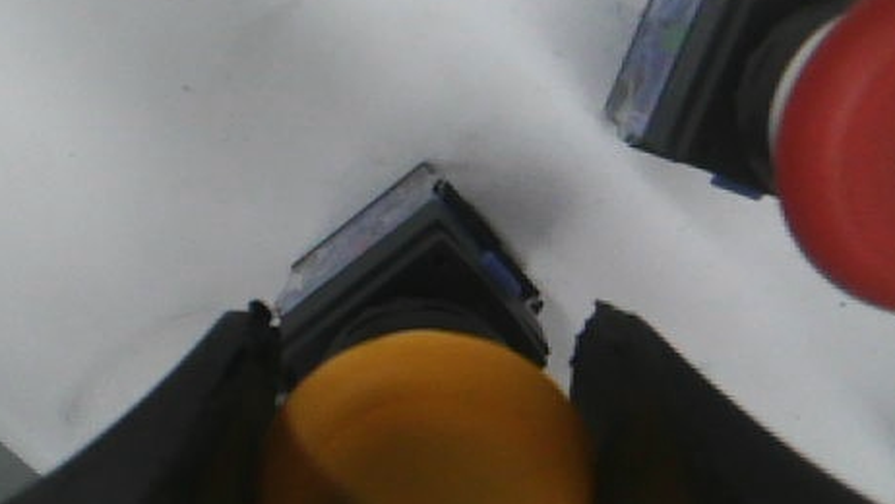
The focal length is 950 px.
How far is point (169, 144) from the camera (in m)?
0.17
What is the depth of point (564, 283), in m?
0.18
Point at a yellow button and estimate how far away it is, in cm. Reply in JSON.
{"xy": [425, 473], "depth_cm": 10.5}
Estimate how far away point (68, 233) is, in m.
0.17
